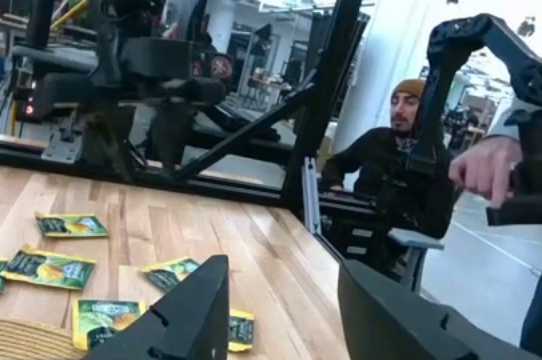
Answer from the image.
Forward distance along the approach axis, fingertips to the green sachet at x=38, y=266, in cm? 29.6 cm ahead.
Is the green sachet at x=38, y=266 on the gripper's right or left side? Left, I think.
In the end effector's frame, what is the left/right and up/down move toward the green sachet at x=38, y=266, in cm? Move 23.0 cm left and 15.8 cm down.
